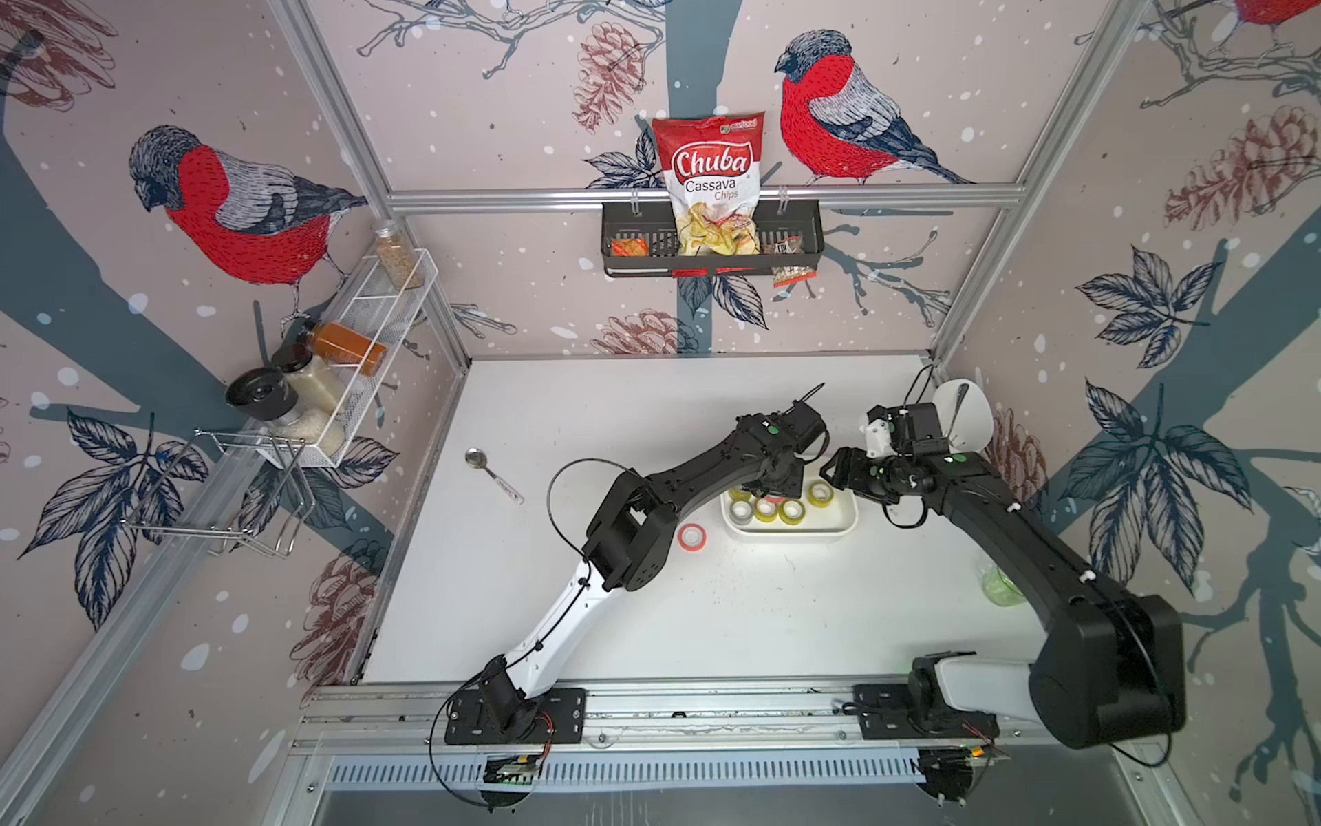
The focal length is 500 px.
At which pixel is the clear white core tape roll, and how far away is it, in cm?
(742, 512), 95.2 cm
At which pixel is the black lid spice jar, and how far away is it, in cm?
(267, 394), 58.7 cm
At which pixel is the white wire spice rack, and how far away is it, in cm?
(315, 420), 64.4 cm
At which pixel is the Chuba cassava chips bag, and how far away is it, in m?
(711, 164), 0.820 m
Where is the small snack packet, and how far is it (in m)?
(780, 277), 0.913 m
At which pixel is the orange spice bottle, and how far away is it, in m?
(331, 341), 0.720 m
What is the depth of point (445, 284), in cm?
111.3
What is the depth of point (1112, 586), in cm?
44.4
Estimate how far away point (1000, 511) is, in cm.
53.5
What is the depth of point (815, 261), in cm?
92.5
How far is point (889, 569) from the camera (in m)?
0.883
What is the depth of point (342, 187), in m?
0.846
